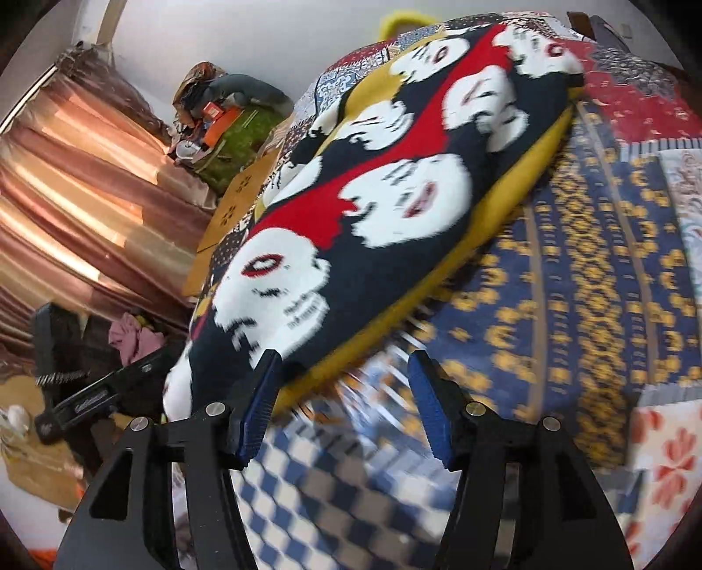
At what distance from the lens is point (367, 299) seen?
111 mm

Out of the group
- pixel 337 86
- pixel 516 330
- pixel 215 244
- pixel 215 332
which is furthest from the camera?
pixel 215 244

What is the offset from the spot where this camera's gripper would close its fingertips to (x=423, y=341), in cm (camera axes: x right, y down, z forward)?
(3.3, -1.6, -1.8)

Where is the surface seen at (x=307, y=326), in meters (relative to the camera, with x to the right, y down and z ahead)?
(-0.016, 0.015, 0.119)

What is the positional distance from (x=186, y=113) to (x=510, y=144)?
192.6cm

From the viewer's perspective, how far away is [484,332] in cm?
9.8

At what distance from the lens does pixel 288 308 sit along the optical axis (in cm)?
12.9

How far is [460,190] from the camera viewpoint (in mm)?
103

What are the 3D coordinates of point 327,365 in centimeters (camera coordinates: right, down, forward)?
(-0.7, 3.2, 11.5)

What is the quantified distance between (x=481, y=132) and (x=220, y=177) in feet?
5.952

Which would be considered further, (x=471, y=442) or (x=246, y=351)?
(x=246, y=351)

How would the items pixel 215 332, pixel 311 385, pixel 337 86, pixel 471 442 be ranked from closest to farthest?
1. pixel 471 442
2. pixel 311 385
3. pixel 215 332
4. pixel 337 86

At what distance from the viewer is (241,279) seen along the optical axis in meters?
0.143

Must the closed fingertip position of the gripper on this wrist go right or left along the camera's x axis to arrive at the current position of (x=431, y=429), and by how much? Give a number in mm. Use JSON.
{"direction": "right", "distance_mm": 27}

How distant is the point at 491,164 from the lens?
4.17 inches

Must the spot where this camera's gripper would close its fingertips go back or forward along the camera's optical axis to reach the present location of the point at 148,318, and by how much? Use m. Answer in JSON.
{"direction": "forward", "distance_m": 1.166}

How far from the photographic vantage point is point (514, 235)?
0.107 meters

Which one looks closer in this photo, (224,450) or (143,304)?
(224,450)

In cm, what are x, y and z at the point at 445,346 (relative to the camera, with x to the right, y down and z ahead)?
(4.2, 2.2, 10.5)

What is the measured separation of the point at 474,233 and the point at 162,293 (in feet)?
5.748

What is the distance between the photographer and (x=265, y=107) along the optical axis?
1.371 meters

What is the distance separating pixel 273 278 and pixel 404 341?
7.3cm

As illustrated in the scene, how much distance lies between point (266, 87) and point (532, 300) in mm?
1745

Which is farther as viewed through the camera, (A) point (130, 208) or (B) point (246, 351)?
(A) point (130, 208)

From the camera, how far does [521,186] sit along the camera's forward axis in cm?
10.3

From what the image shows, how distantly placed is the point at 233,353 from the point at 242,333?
13mm

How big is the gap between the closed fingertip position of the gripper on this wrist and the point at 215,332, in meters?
0.074
